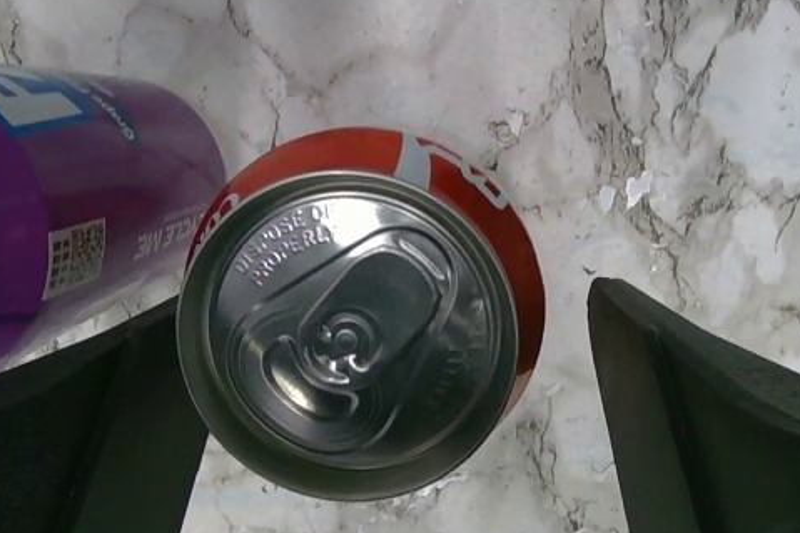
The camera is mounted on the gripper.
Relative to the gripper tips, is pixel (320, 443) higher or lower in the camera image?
lower
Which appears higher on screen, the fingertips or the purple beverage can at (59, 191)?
the purple beverage can at (59, 191)
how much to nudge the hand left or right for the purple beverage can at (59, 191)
6.5 cm left
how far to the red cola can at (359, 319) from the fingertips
~4.7 cm
